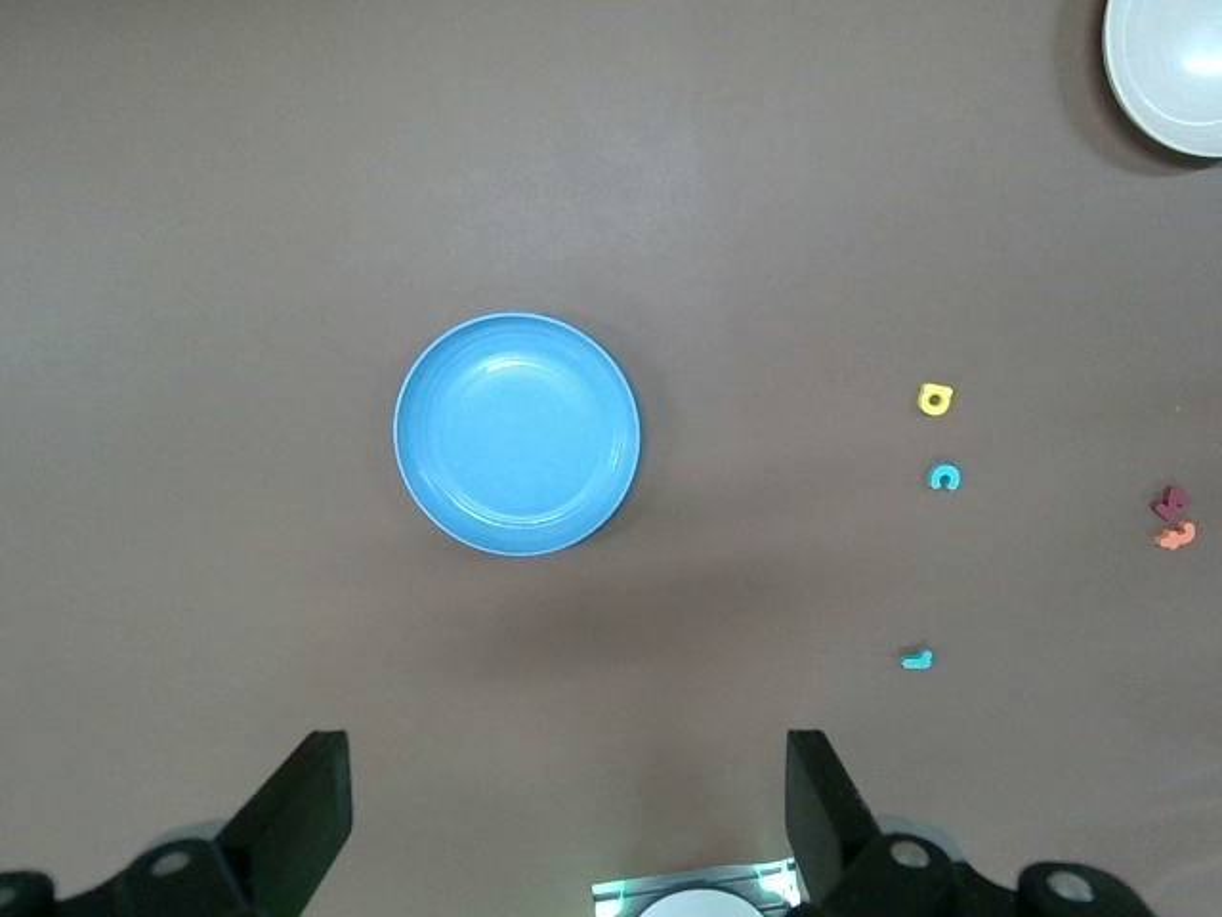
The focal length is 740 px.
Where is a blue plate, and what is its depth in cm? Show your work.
Location: (520, 434)
Edge pixels: (394, 435), (640, 435)
Apparent span = 640 - 394 = 246 px
Actual span ≈ 19.8 cm
Distance from the camera = focal length × actual span / apparent span = 740 × 19.8 / 246 = 59.6 cm
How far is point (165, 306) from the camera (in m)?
0.596
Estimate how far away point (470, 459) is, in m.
0.615
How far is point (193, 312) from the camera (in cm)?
59.7
